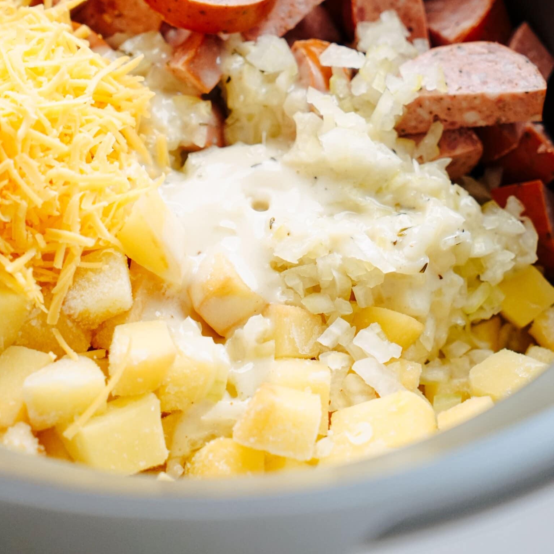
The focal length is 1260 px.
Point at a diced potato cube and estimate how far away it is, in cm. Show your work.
Position in the image: (379, 427)
Edges: (320, 456), (432, 408)
Size in the image = √((432 − 320)² + (456 − 408)²) = 122 px
True size ≈ 2.5 cm
Distance from the camera = focal length × true size ÷ size in the image = 1260 × 2.5 ÷ 122 = 25.8 cm
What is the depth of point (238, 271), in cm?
29.3
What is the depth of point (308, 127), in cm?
31.3
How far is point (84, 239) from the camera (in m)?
0.276
